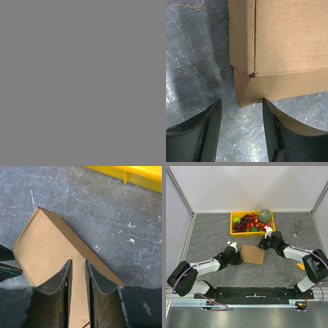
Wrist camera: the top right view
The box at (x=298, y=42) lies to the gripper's right.
